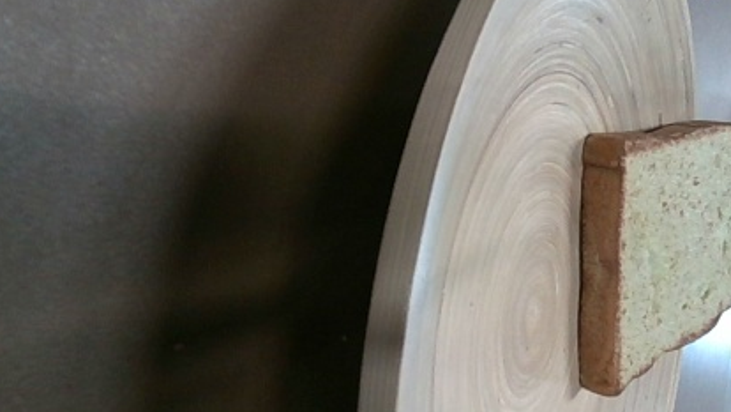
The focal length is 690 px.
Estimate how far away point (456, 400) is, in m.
0.203
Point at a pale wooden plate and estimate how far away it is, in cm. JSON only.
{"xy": [565, 45], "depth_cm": 23.1}
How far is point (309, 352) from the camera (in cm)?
16.8
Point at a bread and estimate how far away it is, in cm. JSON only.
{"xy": [668, 195], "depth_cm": 30.4}
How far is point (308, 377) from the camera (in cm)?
16.9
